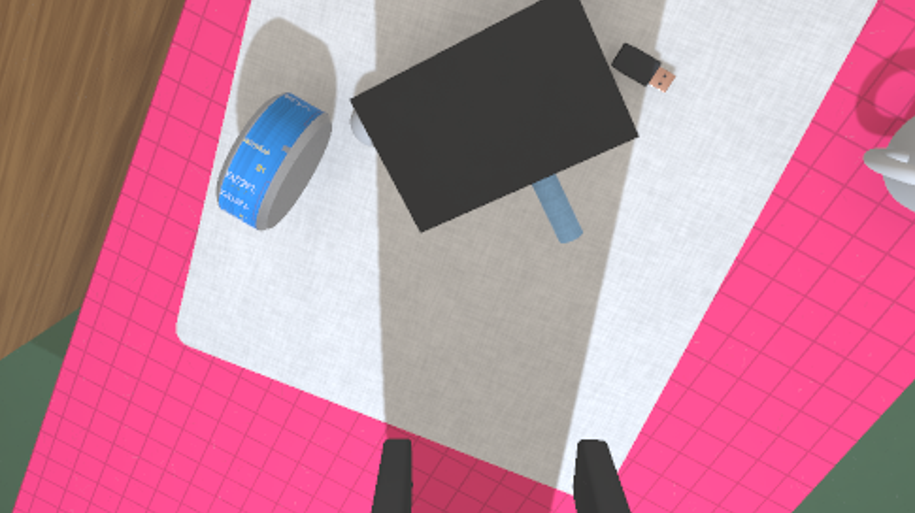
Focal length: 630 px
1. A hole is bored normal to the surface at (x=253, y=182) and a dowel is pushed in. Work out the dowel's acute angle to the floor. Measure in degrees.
90
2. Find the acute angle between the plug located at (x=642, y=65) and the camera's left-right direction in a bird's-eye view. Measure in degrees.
29
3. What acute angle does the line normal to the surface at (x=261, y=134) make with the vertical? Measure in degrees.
36
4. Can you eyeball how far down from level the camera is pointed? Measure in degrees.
67
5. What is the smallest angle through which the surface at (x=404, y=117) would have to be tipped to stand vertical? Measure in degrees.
90
